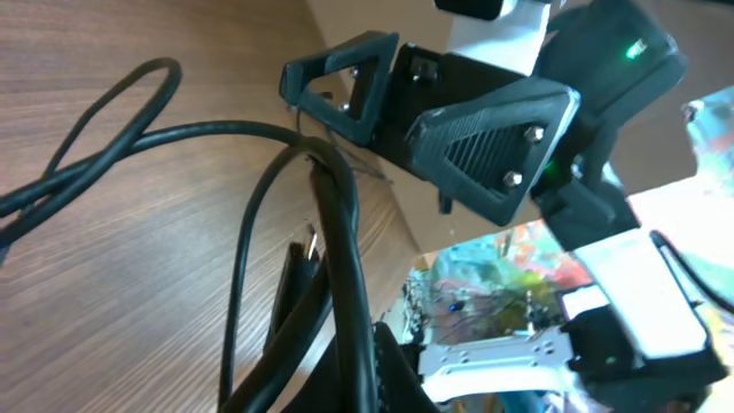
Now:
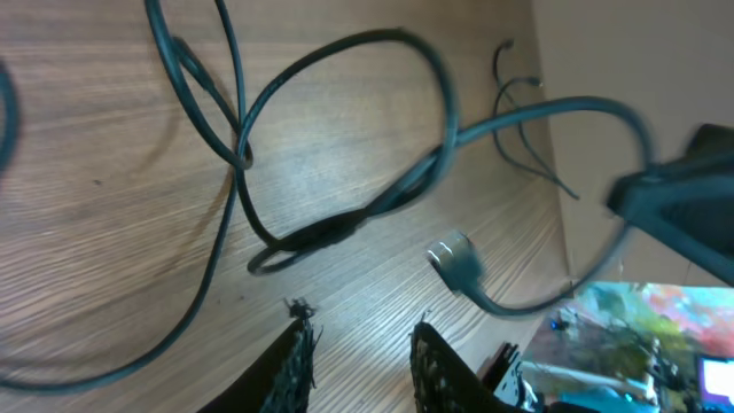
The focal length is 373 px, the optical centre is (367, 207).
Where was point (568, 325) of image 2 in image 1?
[463, 303]
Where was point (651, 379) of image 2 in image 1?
[531, 324]
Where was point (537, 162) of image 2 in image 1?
[358, 162]
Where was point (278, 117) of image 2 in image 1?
[42, 157]
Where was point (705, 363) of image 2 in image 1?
[564, 297]
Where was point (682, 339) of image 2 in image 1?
[545, 284]
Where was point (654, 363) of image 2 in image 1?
[530, 310]
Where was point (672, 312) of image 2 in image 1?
[532, 265]
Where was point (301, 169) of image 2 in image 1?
[80, 199]
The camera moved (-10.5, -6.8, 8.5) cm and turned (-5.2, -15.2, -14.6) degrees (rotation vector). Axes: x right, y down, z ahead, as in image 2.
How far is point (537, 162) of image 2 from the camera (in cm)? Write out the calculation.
Same point in image 1: (358, 162)
Lens distortion: small
With the camera's turn undone = (358, 162) rotated by (5.2, 15.2, 14.6) degrees = (475, 137)
Disparity in x = 475 - 537 = -62 px
Pixels from centre = 475 - 367 = 108 px
Depth = (focal length * move right - pixels from centre * move ahead) / disparity = (373 * (-10.5) - 108 * 8.5) / (-62) = (-3916.5 - 918) / (-62) = -4834.5 / (-62) = 78.0 cm
